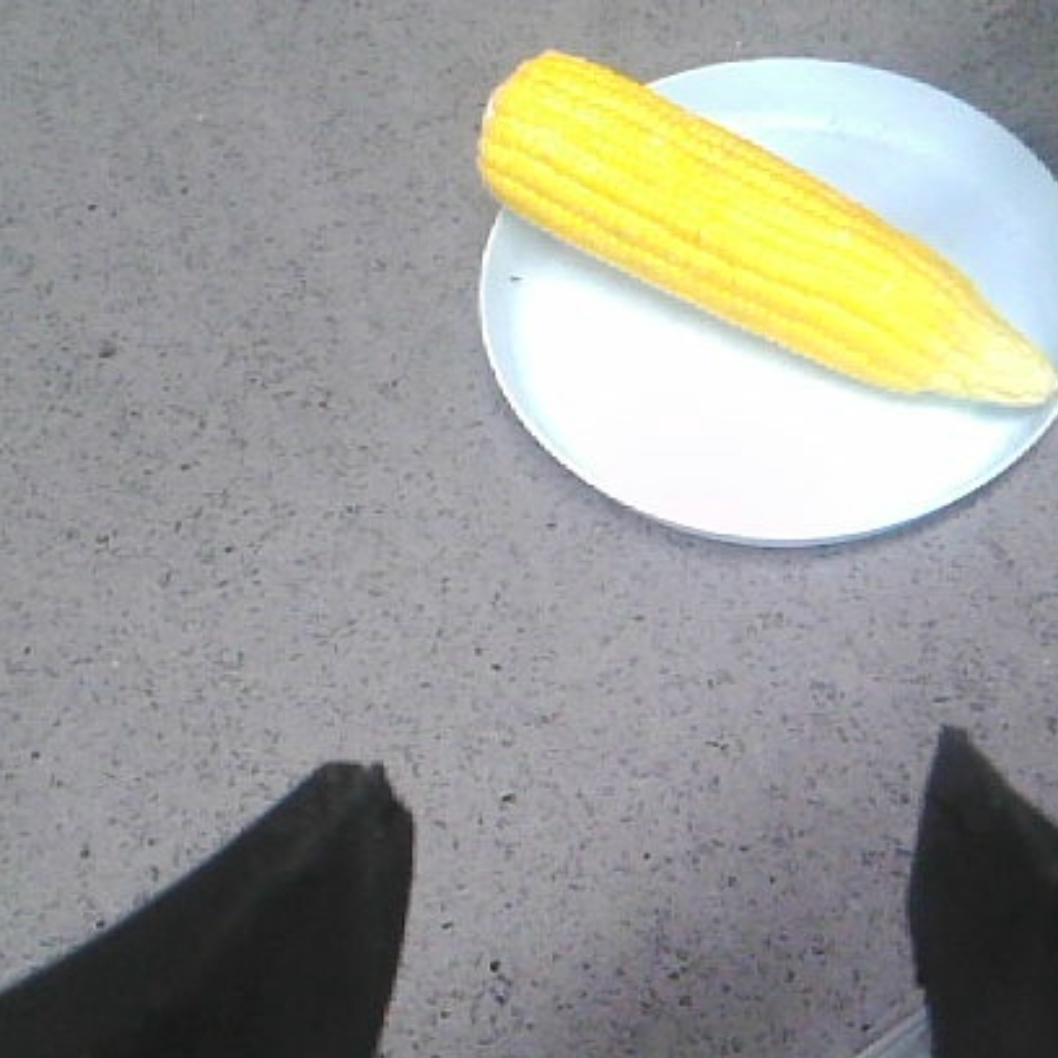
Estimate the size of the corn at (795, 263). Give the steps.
Real size: about 17.9 cm
Endpoints: (491, 104), (1047, 396)
Size in the image = sqrt((1047 - 491)^2 + (396 - 104)^2) = 628 px
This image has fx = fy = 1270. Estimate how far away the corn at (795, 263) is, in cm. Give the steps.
Distance = focal length * real size / size in the image = 1270 * 17.9 / 628 = 36.2 cm
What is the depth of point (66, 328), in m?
0.410
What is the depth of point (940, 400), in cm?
37.5
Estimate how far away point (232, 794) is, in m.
0.333
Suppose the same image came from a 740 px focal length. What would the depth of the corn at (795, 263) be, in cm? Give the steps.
Distance = focal length * real size / size in the image = 740 * 17.9 / 628 = 21.1 cm
